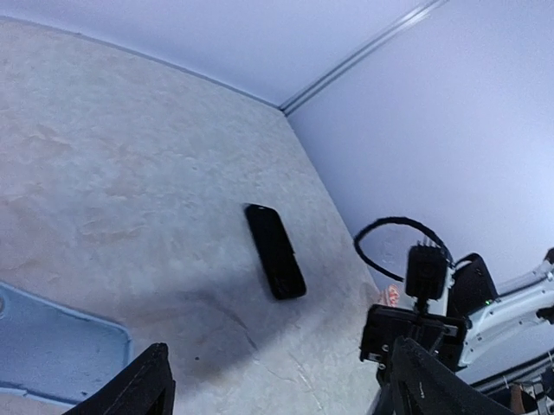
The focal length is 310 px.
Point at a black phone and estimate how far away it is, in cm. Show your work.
Pixel: (273, 246)
Edge pixels: (259, 205), (292, 297)
Size in pixels = √((292 - 259)² + (297 - 205)²) = 98 px
Actual size ≈ 15.3 cm
Depth = focal length · actual size / size in pixels = 310 · 15.3 / 98 = 48.4 cm
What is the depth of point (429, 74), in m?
0.708
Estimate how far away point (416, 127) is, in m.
0.739
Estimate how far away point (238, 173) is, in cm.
50.4
